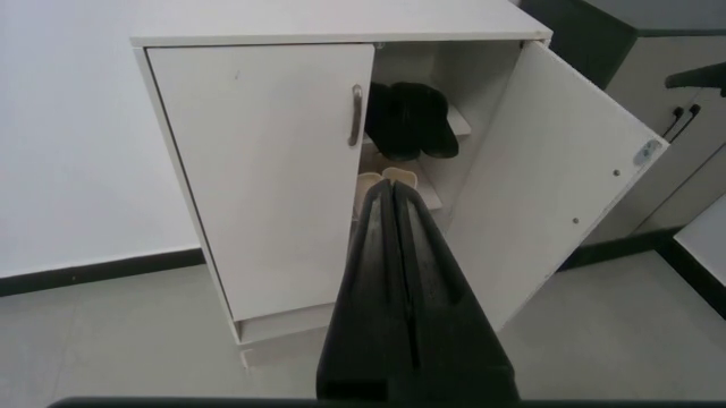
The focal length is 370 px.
[request] I'd like the distance from the camera to point (x=133, y=122).
(A) 329 mm
(B) 671 mm
(C) 162 mm
[reply] (B) 671 mm
[request] What is the depth separation between the cabinet at (x=261, y=135) and point (x=266, y=338), the farther of the two?
(A) 114 mm
(B) 422 mm
(C) 219 mm
[reply] (B) 422 mm
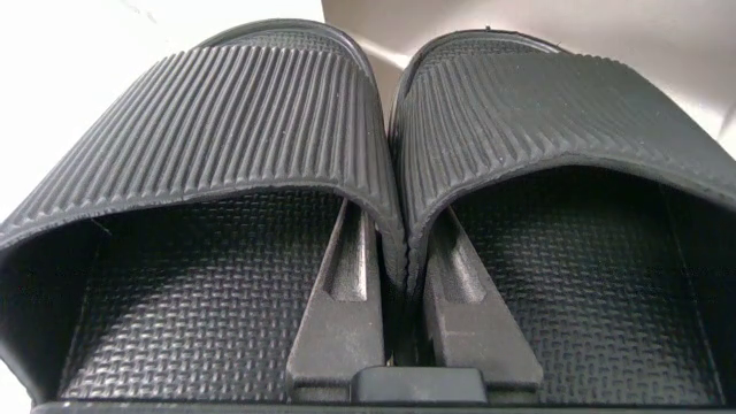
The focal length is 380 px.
[request] I'd like the distance from the camera to point (x=507, y=242).
(A) 369 mm
(B) 118 mm
(C) 208 mm
[reply] (B) 118 mm
[request] What is the depth separation between point (x=223, y=222) and point (x=527, y=215), the farther of the two, in millimeters?
[reply] 23 mm
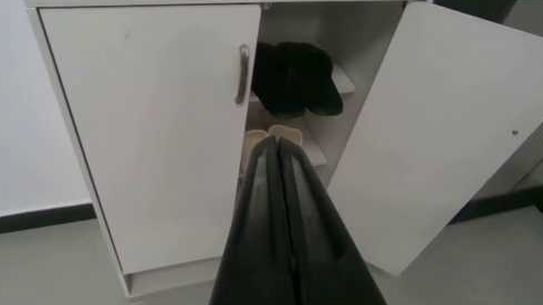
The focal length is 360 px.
[request] I'd like the distance from the camera to point (x=152, y=134).
(A) 487 mm
(B) 257 mm
[reply] (A) 487 mm
[request] What is the depth separation between point (x=476, y=85) and point (x=352, y=220), the farther of the two?
(A) 654 mm
(B) 270 mm
(C) 420 mm
[reply] (B) 270 mm
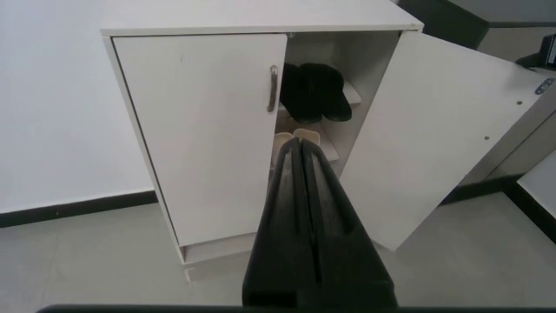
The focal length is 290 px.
[request] I'd like the distance from the camera to point (x=403, y=229).
(A) 1576 mm
(B) 796 mm
[reply] (B) 796 mm
[request] What is the depth separation between point (x=414, y=194) and point (x=524, y=292), the farther of the two?
(A) 2646 mm
(B) 1259 mm
(C) 599 mm
(D) 285 mm
[reply] (D) 285 mm
